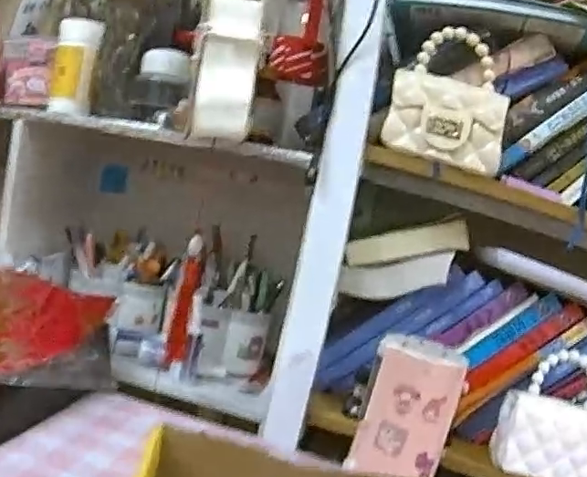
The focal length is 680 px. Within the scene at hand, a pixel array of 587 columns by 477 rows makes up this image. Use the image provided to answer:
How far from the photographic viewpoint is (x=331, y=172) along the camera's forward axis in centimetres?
68.6

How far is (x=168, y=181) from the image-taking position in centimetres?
103.1

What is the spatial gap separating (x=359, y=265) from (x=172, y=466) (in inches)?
15.06

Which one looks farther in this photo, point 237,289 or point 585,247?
point 237,289

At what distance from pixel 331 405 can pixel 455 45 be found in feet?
1.367

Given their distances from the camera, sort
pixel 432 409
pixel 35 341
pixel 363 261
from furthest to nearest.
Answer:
pixel 363 261, pixel 35 341, pixel 432 409

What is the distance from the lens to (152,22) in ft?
2.843

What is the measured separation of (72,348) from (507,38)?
1.909 ft

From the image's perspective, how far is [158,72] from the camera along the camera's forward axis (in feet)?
2.746

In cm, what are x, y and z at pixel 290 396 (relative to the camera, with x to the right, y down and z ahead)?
(-0.2, 16.5, 70.6)

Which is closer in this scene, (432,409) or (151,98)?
(432,409)

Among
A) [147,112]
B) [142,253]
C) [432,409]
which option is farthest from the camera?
[142,253]

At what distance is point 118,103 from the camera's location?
85.0 cm

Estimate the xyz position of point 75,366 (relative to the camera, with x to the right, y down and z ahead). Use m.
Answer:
(-0.214, 0.124, 0.638)

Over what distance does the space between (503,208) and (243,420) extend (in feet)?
1.299

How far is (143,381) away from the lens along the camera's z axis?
0.806m

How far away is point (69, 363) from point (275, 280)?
35.4 centimetres

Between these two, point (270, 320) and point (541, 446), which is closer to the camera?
point (541, 446)

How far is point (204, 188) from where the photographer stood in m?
1.013

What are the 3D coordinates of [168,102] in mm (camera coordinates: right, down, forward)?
(-149, -173, 837)

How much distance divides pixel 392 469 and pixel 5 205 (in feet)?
1.903

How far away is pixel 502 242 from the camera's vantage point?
0.775 meters

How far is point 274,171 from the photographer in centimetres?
99.2
